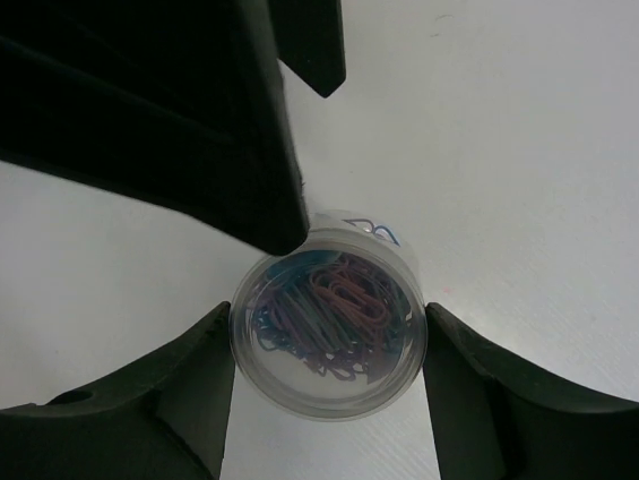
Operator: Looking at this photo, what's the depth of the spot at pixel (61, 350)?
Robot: 33.9 cm.
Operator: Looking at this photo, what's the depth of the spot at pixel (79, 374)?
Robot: 33.4 cm.
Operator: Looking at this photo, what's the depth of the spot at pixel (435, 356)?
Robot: 12.4 cm.
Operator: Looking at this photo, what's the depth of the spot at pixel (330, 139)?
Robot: 33.2 cm.
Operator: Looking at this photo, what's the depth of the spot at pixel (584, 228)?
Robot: 29.6 cm.
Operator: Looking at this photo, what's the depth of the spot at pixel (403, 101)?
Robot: 32.8 cm.
